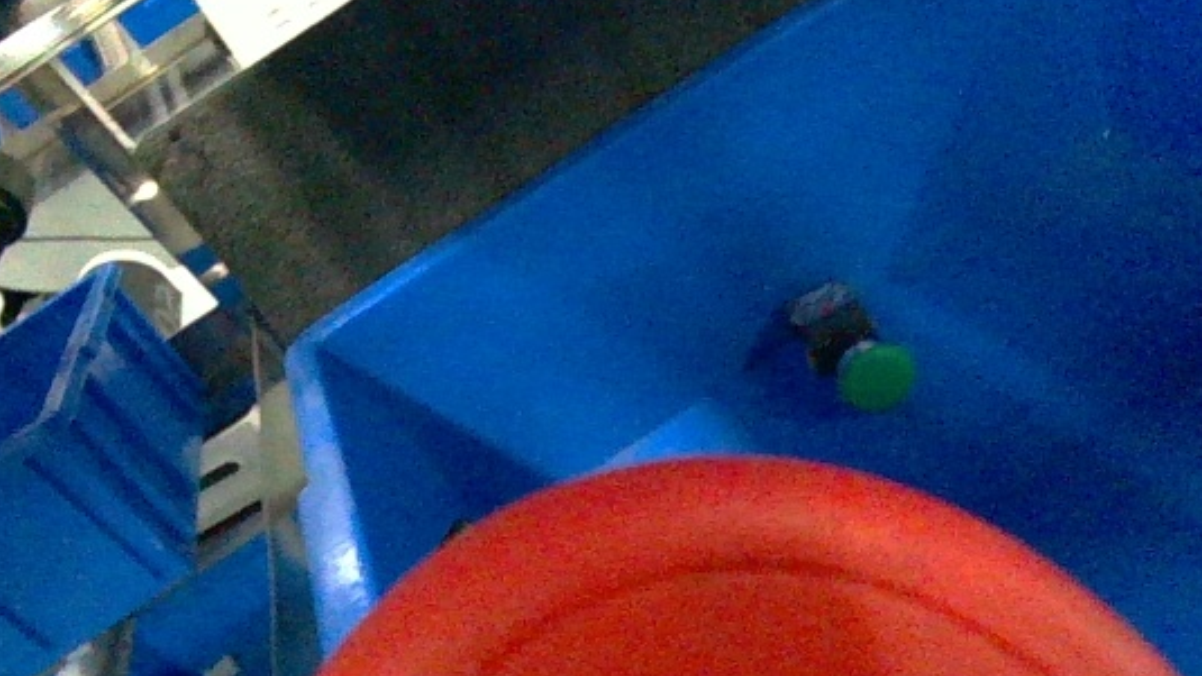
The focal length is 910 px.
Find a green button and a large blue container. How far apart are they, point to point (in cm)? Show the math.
Green button: at (875, 371), depth ≈ 43.0 cm
Large blue container: at (10, 508), depth ≈ 59.8 cm
Difference in the image plane ≈ 51.7 cm
Depth difference = 59.8 - 43.0 = 16.8 cm
Straight-line distance = √(difference in the image plane² + depth difference²) = √(51.7² + 16.8²) = 54.4 cm
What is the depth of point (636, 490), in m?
0.114
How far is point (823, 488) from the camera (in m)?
0.112
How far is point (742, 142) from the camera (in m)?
0.441
